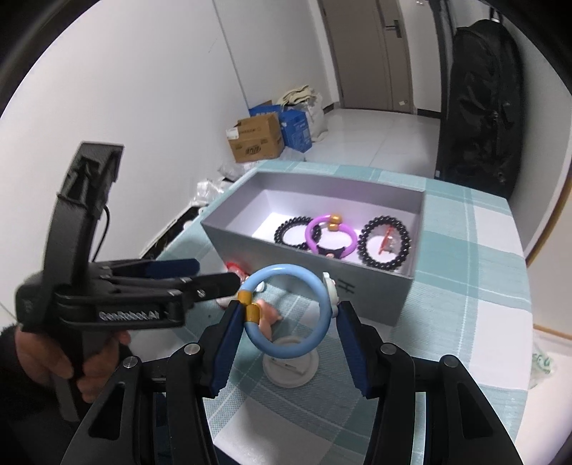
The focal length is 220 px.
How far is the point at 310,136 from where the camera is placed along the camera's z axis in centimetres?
137.7

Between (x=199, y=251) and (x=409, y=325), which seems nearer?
(x=409, y=325)

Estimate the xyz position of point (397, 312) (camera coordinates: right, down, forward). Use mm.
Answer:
(73, 44, 135)

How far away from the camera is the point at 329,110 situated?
6.860 feet

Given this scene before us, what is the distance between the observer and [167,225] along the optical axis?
1.004 m

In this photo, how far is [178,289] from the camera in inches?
4.75

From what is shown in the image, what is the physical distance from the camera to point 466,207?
0.214 meters

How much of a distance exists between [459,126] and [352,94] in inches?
88.28

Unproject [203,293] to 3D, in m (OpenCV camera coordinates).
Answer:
(-0.058, 0.030, 0.136)

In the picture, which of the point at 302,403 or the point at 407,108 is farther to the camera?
the point at 407,108

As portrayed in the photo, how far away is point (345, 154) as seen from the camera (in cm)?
127.3

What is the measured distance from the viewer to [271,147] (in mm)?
1078

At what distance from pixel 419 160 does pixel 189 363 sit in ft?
4.692

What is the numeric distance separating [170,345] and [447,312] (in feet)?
0.823

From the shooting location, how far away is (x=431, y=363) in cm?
6.1

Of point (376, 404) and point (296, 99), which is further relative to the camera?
point (296, 99)

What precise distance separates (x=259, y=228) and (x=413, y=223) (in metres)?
0.174
